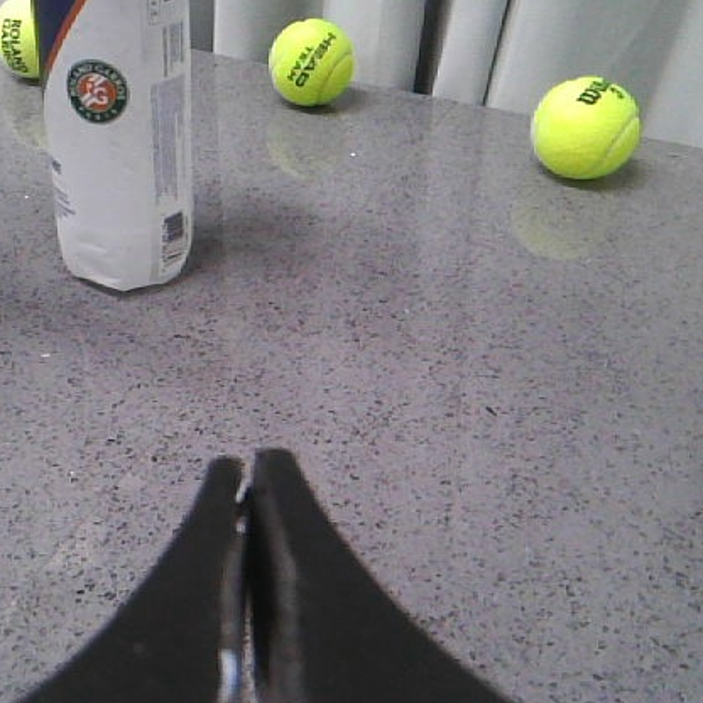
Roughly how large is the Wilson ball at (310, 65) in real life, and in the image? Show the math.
Actual span ≈ 6.4 cm
Edges: (310, 19), (310, 105)
Apparent span = 105 − 19 = 86 px
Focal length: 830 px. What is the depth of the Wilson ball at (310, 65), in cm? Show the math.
Distance from the camera = focal length × actual span ÷ apparent span = 830 × 6.4 ÷ 86 = 61.8 cm
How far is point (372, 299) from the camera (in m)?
0.45
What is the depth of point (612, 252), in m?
0.50
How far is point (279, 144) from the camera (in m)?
0.61
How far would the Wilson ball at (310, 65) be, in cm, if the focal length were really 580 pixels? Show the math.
Distance from the camera = focal length × actual span ÷ apparent span = 580 × 6.4 ÷ 86 = 43.2 cm
